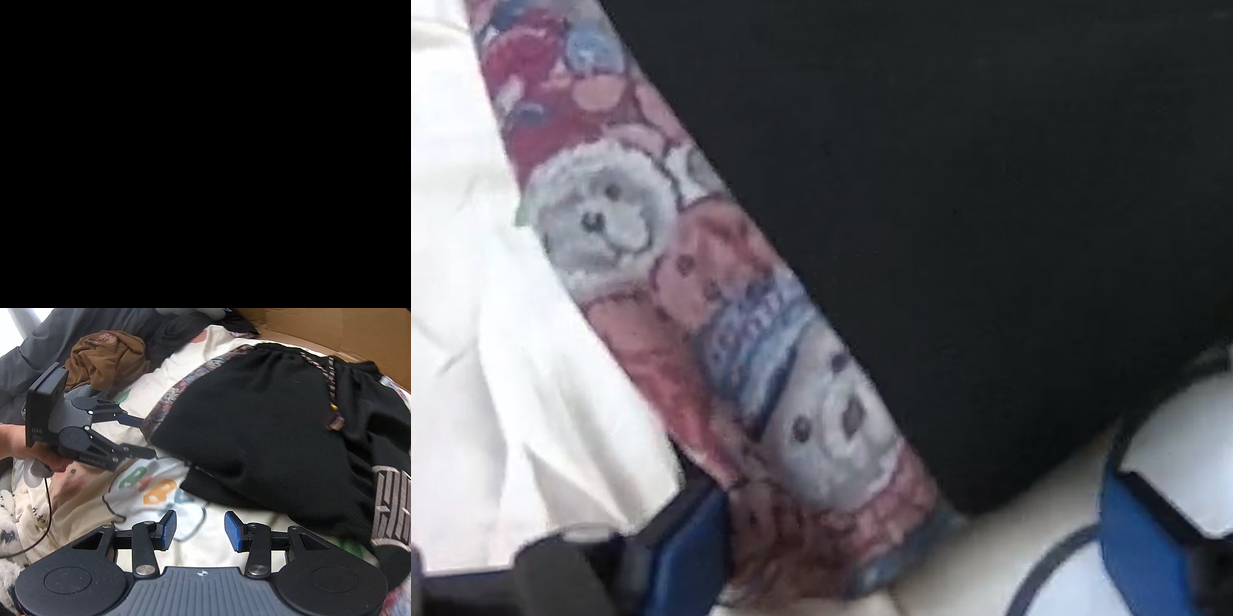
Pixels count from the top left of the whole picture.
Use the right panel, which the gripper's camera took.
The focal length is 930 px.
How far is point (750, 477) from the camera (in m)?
0.14
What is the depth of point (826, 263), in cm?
16.9
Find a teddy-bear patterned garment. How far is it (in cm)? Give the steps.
Position in the image: (678, 266)
Edge pixels: (564, 285), (729, 191)
Span in pixels = √((729 − 564)² + (285 − 191)²) = 190 px
Real span ≈ 3.6 cm
Distance from the camera = focal length × real span ÷ span in pixels = 930 × 3.6 ÷ 190 = 17.6 cm
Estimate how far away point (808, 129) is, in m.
0.19
